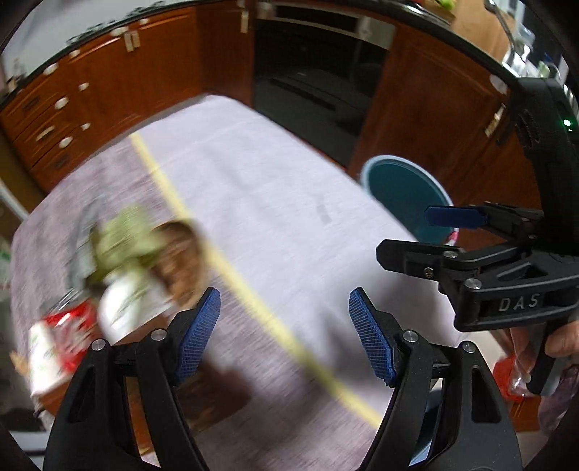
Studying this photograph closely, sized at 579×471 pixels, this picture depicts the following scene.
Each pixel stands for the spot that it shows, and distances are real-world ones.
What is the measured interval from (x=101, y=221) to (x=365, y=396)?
370 millimetres

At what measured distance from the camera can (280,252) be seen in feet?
0.753

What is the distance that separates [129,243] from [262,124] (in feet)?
0.991

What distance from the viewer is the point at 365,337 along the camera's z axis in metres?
0.090

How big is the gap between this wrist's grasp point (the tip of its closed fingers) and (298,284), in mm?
85

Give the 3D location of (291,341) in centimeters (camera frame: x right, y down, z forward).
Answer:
(0.7, 9.6, 18.4)

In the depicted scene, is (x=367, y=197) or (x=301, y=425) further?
(x=367, y=197)

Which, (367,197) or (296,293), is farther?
(367,197)

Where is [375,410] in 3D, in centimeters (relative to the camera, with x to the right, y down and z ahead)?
(8.8, 16.7, 15.0)

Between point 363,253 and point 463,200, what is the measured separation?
1.862 ft

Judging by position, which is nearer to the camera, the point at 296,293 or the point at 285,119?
the point at 296,293

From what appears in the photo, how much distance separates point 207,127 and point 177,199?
16.2 centimetres

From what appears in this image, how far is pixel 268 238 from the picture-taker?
0.236 meters

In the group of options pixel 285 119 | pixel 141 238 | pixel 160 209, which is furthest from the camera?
pixel 285 119

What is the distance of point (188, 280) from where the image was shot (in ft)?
0.655

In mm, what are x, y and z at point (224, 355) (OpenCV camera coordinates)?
(-53, 107, 172)

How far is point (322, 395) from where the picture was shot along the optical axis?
0.523 ft

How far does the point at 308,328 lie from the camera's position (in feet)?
0.629

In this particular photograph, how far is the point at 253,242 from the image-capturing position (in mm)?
232

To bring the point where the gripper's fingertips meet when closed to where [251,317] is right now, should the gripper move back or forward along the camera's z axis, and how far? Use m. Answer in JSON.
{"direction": "forward", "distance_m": 0.062}

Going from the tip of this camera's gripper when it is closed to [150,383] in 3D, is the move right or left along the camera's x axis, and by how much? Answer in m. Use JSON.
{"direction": "left", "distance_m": 0.040}

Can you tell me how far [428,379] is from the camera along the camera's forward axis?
0.156 feet

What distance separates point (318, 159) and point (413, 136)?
1.501ft

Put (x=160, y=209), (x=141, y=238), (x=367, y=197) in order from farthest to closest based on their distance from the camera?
(x=367, y=197)
(x=160, y=209)
(x=141, y=238)

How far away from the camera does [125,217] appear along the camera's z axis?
12.9cm

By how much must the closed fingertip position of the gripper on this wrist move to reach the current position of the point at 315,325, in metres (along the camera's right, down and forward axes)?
(0.030, 0.049, 0.063)

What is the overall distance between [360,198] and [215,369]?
26.0cm
